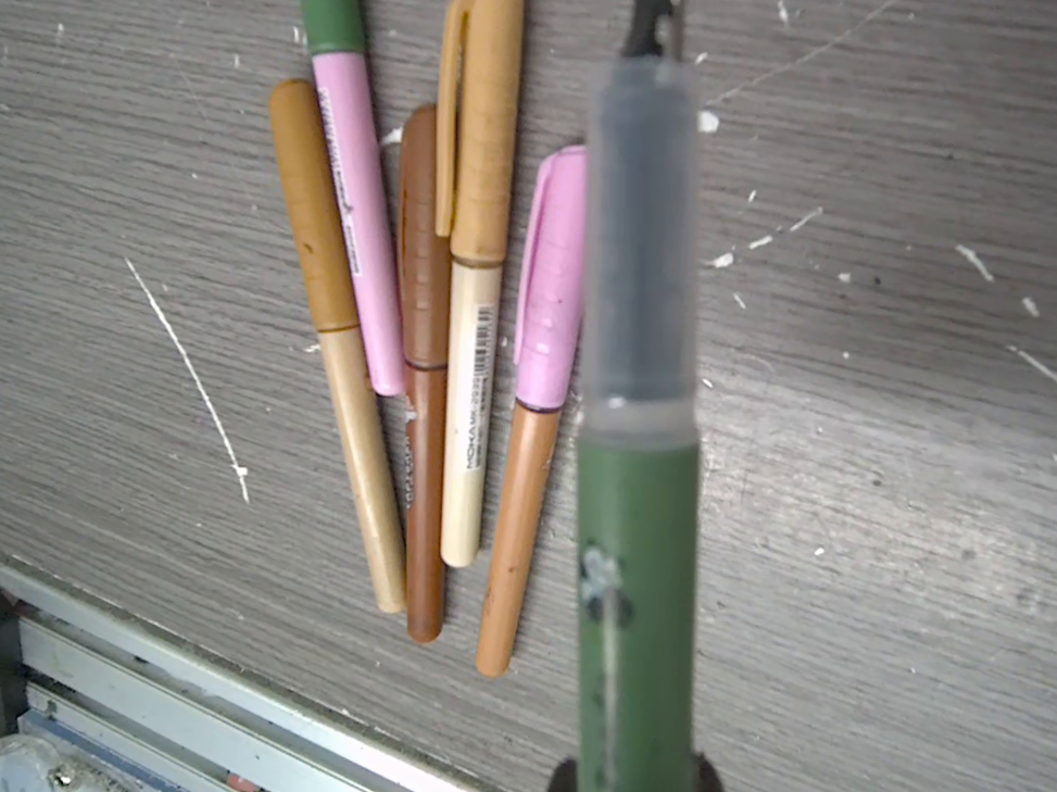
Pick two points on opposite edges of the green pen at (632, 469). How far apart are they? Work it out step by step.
Real span ≈ 1.1 cm
Edge pixels: (578, 469), (697, 469)
Apparent span = 697 − 578 = 119 px
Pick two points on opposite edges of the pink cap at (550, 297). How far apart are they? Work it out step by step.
Real span ≈ 5.7 cm
Edge pixels: (538, 410), (567, 148)
Apparent span = √((567 − 538)² + (410 − 148)²) = 264 px
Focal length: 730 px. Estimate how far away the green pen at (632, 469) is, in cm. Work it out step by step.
Depth = focal length × real span ÷ apparent span = 730 × 1.1 ÷ 119 = 6.7 cm
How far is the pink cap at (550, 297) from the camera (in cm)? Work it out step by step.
Depth = focal length × real span ÷ apparent span = 730 × 5.7 ÷ 264 = 15.8 cm
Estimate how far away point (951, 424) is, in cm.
15.6
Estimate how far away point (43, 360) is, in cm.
25.0
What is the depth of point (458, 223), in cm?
17.0
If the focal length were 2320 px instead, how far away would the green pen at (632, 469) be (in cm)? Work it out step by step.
Depth = focal length × real span ÷ apparent span = 2320 × 1.1 ÷ 119 = 21.4 cm
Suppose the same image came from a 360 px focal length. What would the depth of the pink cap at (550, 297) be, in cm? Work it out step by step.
Depth = focal length × real span ÷ apparent span = 360 × 5.7 ÷ 264 = 7.8 cm
